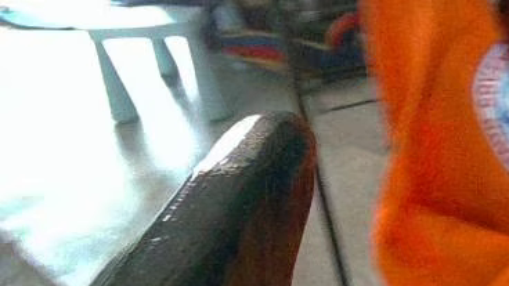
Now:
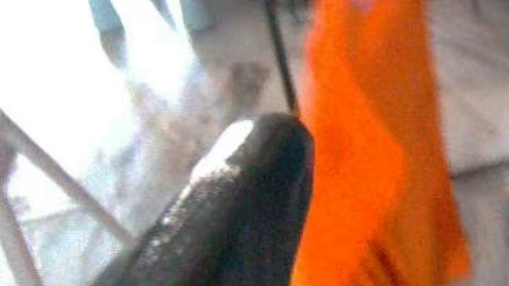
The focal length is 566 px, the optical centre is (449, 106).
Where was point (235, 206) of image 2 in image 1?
on the gripper
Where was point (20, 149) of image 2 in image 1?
out of view
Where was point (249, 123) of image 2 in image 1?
on the gripper
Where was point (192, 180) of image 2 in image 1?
on the gripper
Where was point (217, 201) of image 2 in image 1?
on the gripper
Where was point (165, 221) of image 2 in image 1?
on the gripper
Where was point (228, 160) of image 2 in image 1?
on the gripper
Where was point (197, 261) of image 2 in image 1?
on the gripper
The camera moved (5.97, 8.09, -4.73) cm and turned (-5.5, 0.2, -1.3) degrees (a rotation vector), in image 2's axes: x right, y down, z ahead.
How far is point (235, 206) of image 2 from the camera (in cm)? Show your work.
Match in image 1: it moves with the camera, so can't triangulate
Estimated depth ≈ 7.0 cm
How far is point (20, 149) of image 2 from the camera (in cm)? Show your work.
Match in image 1: out of view, so can't triangulate
Estimated depth ≈ 67.7 cm
